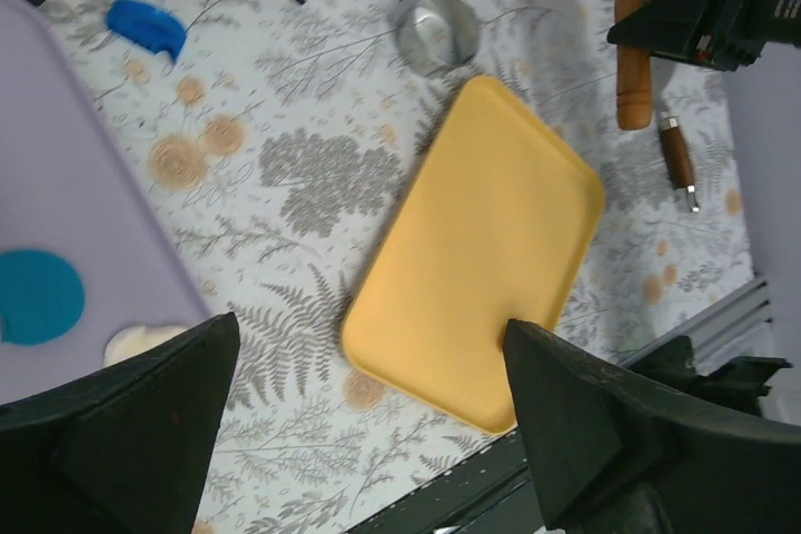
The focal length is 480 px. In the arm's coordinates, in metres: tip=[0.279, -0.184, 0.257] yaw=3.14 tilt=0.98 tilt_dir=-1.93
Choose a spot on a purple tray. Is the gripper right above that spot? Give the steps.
Purple tray: at (19, 183)
Spot straight below the gripper: (228, 301)
Offset right in the image ≈ -0.133 m
Offset up in the image ≈ 0.079 m
Image right, in the arm's axes = (cos(yaw), sin(yaw)) = (cos(3.14), sin(3.14)) = (-1.000, 0.002)
Image up, in the arm's axes = (-sin(yaw), cos(yaw)) = (-0.002, -1.000)
Move = offset right * image right + offset up * image up = -0.133 * (-1.000, 0.002) + 0.079 * (-0.002, -1.000) = (0.133, -0.079) m
Goal = tip + move = (0.279, -0.184) + (0.133, -0.079) = (0.412, -0.263) m
Length of the move = sqrt(0.133^2 + (-0.079)^2) = 0.155 m
Lined up (within 0.02 m)? 0.155 >= 0.02, so no
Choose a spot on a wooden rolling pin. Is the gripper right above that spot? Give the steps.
Wooden rolling pin: at (635, 100)
Spot straight below the gripper: (228, 301)
Offset right in the image ≈ 0.330 m
Offset up in the image ≈ 0.177 m
Image right, in the arm's axes = (cos(yaw), sin(yaw)) = (cos(3.14), sin(3.14)) = (-1.000, 0.002)
Image up, in the arm's axes = (-sin(yaw), cos(yaw)) = (-0.002, -1.000)
Move = offset right * image right + offset up * image up = 0.330 * (-1.000, 0.002) + 0.177 * (-0.002, -1.000) = (-0.330, -0.176) m
Goal = tip + move = (0.279, -0.184) + (-0.330, -0.176) = (-0.051, -0.360) m
Length of the move = sqrt((-0.330)^2 + (-0.176)^2) = 0.374 m
Lined up (within 0.02 m)? 0.374 >= 0.02, so no
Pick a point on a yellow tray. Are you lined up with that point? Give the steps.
Yellow tray: at (481, 256)
Spot straight below the gripper: (228, 301)
Offset right in the image ≈ 0.241 m
Offset up in the image ≈ 0.040 m
Image right, in the arm's axes = (cos(yaw), sin(yaw)) = (cos(3.14), sin(3.14)) = (-1.000, 0.002)
Image up, in the arm's axes = (-sin(yaw), cos(yaw)) = (-0.002, -1.000)
Move = offset right * image right + offset up * image up = 0.241 * (-1.000, 0.002) + 0.040 * (-0.002, -1.000) = (-0.241, -0.040) m
Goal = tip + move = (0.279, -0.184) + (-0.241, -0.040) = (0.038, -0.224) m
Length of the move = sqrt((-0.241)^2 + (-0.040)^2) = 0.244 m
Lined up (within 0.02 m)? 0.244 >= 0.02, so no
